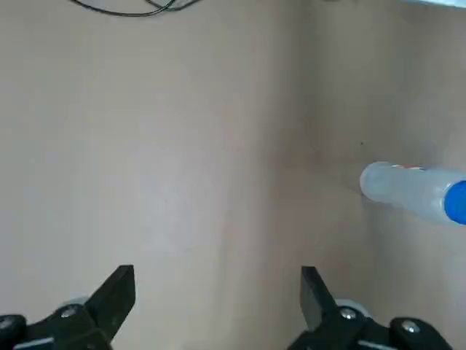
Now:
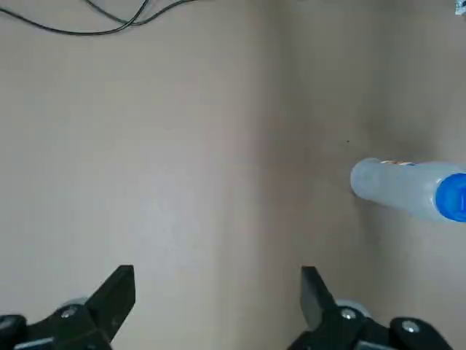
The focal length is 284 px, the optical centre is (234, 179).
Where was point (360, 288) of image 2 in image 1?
[358, 286]
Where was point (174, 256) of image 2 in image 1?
[183, 237]
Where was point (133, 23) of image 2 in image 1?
[168, 8]
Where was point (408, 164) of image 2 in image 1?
[418, 169]
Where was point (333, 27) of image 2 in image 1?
[358, 32]
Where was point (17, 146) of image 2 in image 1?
[43, 117]
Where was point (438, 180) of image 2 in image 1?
[447, 185]
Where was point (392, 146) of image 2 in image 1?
[402, 153]
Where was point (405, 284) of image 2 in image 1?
[401, 286]
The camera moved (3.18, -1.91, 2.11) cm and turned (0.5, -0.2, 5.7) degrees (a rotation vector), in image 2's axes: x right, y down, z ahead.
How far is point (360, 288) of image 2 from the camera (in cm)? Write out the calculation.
In image 1: (358, 286)
Lens distortion: small
Corrected for the turn = (358, 286) rotated by (-0.5, 0.2, -5.7) degrees = (370, 276)
Disparity in y = 276 - 288 = -12 px
Pixels from centre = 276 - 179 = 97 px
Depth = (focal length × move down - pixels from centre × move ahead) / disparity = (284 × (-1.91) - 97 × 2.11) / (-12) = (-542.44 - 204.67) / (-12) = -747.11 / (-12) = 62.3 cm
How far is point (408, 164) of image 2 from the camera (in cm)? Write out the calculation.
In image 1: (418, 169)
Lens distortion: small
Corrected for the turn = (418, 169) rotated by (-0.5, 0.2, -5.7) degrees = (418, 153)
Disparity in y = 153 - 164 = -11 px
Pixels from centre = 153 - 179 = -26 px
Depth = (focal length × move down - pixels from centre × move ahead) / disparity = (284 × (-1.91) - (-26) × 2.11) / (-11) = (-542.44 - (-54.86)) / (-11) = -487.58 / (-11) = 44.3 cm
